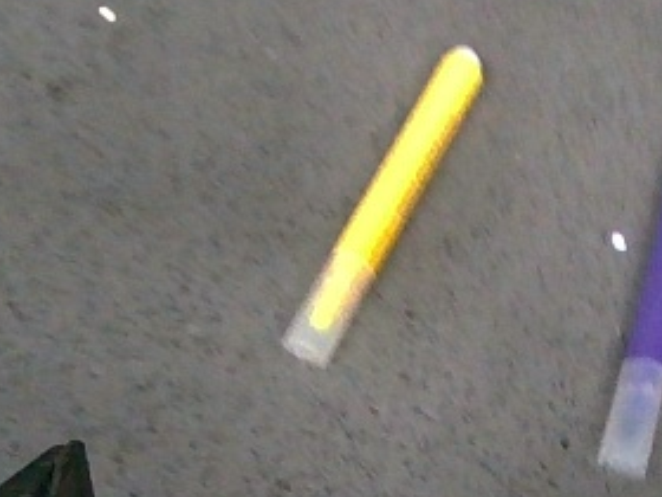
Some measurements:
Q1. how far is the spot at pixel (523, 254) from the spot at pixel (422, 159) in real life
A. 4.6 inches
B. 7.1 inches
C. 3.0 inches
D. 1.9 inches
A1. D

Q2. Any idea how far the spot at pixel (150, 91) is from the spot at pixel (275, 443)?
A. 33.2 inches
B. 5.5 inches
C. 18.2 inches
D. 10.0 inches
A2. B

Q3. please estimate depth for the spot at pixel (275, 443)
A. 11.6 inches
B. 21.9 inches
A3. A

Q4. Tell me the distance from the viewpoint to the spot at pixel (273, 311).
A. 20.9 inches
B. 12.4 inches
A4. B

